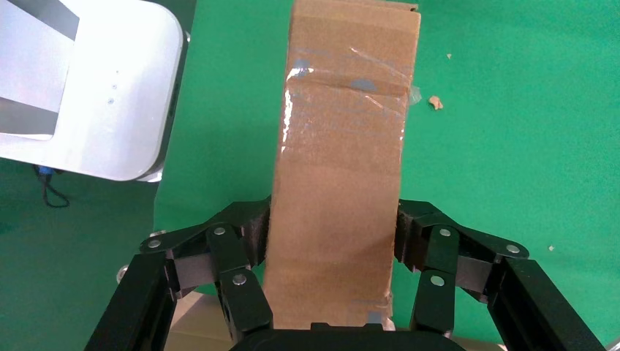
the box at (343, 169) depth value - 13 cm
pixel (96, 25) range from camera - 74 cm
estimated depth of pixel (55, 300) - 107 cm
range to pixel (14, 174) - 109 cm
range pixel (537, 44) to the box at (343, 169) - 37 cm
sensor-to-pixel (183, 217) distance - 38 cm
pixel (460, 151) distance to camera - 37 cm
